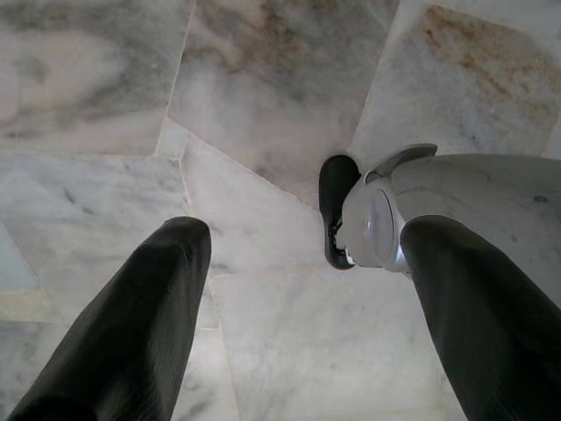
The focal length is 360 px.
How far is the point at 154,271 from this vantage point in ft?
0.226

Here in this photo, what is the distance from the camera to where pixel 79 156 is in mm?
600

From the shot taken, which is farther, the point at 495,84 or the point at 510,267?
the point at 495,84

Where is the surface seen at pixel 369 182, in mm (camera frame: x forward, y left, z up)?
(301, -71, 23)

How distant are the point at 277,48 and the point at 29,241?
1.771ft

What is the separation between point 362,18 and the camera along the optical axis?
562mm

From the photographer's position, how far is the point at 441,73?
578mm

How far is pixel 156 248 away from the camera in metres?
0.077

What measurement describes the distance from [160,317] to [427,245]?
0.215 ft

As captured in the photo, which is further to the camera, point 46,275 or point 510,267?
point 46,275

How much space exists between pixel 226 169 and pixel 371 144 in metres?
0.243

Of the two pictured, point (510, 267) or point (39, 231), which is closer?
point (510, 267)

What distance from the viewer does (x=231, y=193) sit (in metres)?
0.609

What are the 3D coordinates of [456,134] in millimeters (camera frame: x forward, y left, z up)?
(595, -285, 125)

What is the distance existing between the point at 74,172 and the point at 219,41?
325 millimetres

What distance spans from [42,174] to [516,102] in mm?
801

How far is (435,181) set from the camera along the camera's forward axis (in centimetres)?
20.2

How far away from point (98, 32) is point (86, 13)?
0.032 meters

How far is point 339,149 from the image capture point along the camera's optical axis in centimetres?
59.5

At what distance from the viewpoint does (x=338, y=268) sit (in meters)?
0.631

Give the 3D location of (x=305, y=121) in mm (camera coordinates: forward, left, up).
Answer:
(587, -35, 144)
